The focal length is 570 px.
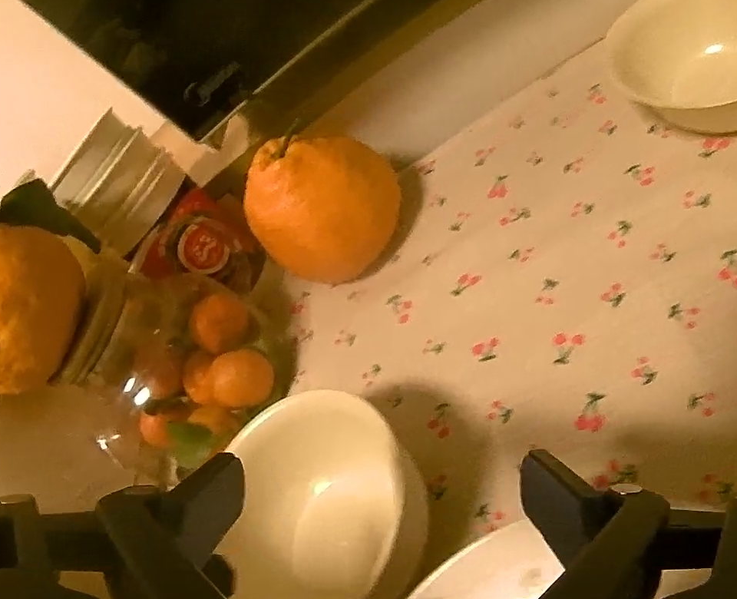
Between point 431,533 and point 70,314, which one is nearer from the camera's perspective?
point 431,533

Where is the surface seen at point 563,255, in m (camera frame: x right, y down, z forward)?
(0.094, -0.022, 0.264)

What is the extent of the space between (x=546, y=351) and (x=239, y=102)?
8.74 inches

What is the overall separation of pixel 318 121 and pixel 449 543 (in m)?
0.286

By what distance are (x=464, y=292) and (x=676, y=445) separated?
0.140m

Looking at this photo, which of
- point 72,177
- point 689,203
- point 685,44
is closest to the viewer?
point 689,203

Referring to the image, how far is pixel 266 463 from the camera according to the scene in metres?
0.267

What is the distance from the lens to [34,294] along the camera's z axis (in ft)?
0.825

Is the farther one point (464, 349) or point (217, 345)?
point (217, 345)

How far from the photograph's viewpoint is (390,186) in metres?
0.338

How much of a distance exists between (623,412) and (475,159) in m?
0.198

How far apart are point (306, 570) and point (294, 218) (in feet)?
0.612

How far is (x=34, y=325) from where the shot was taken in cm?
25.1

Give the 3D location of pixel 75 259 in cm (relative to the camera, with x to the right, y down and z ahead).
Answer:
(-16.5, -2.4, 29.3)

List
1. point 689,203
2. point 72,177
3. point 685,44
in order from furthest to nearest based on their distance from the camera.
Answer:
point 72,177
point 685,44
point 689,203

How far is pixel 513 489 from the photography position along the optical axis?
21.8cm

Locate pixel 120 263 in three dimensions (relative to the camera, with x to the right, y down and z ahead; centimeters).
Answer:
(-14.8, -2.2, 32.0)

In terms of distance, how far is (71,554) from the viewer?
73mm

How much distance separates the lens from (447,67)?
359 mm

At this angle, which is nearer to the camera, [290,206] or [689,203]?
[689,203]

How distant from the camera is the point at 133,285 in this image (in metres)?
0.311

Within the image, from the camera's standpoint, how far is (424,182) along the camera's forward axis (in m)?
0.369

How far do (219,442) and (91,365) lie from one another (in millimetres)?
85
